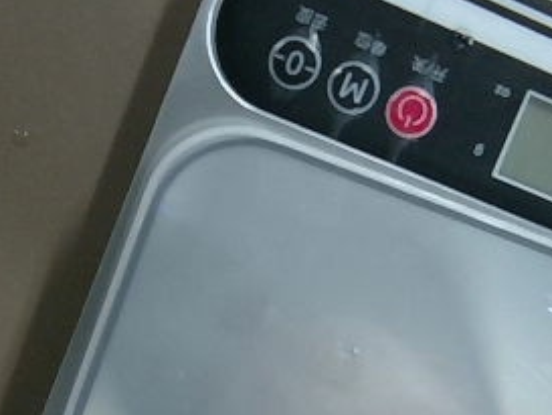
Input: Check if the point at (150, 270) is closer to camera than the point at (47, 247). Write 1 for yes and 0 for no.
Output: 1
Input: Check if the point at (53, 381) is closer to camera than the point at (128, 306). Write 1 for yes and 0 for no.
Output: 0
